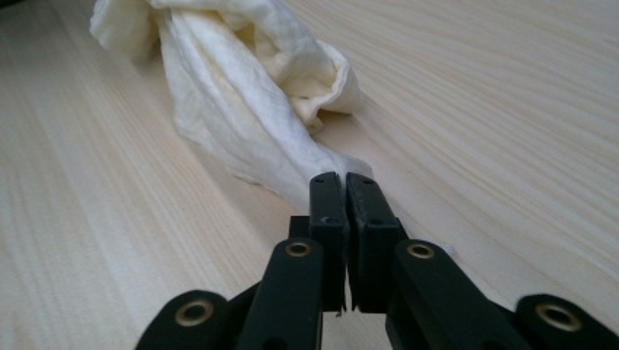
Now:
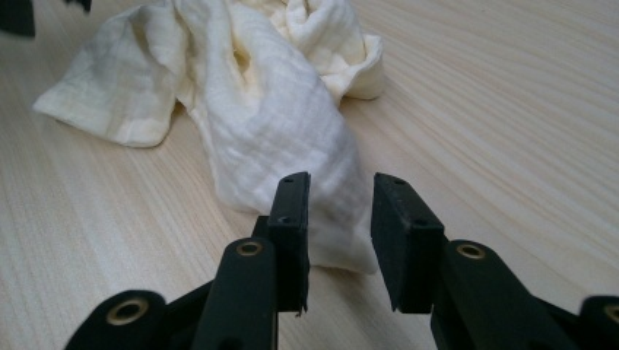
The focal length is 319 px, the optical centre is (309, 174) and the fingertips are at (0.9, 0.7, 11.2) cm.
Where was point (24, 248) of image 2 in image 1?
[42, 256]
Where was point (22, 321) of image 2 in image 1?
[42, 322]
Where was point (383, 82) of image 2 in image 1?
[361, 98]
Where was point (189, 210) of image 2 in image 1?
[191, 218]
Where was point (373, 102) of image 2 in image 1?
[361, 113]
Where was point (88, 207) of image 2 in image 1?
[99, 217]
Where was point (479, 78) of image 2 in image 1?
[464, 84]
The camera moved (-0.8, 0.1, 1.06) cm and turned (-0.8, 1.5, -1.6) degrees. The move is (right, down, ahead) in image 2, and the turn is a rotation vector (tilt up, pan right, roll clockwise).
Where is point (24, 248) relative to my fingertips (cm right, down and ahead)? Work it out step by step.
In image 1: (42, 256)
Lens distortion: small
Without the rotation = (42, 256) rotated by (0.8, -1.5, 1.6) degrees = (26, 245)
Disparity in y = 245 − 248 = -3 px, too small to triangulate
Estimated depth ≈ 14.0 cm
Right of the camera ≈ -12.7 cm
Down from the camera ≈ 3.3 cm
From the fingertips = (right, down, depth) − fingertips = (-12.7, 3.3, 14.0) − (0.9, 0.7, 11.2) = (-13.6, 2.6, 2.8) cm
Between the fingers? no
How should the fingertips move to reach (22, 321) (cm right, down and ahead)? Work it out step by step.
In image 1: (42, 322)
Lens distortion: small
Without the rotation = (42, 322) rotated by (0.8, -1.5, 1.6) degrees = (25, 312)
Disparity in y = 312 − 321 = -9 px, too small to triangulate
Estimated depth ≈ 12.4 cm
Right of the camera = (x − centre x) × depth ÷ focal length = (22 − 309) × 12.4 ÷ 319 = -11.2 cm
Down from the camera = (y − centre y) × depth ÷ focal length = (321 − 174) × 12.4 ÷ 319 = 5.7 cm
From the fingertips = (right, down, depth) − fingertips = (-11.2, 5.7, 12.4) − (0.9, 0.7, 11.2) = (-12.1, 5.0, 1.2) cm
Between the fingers? no
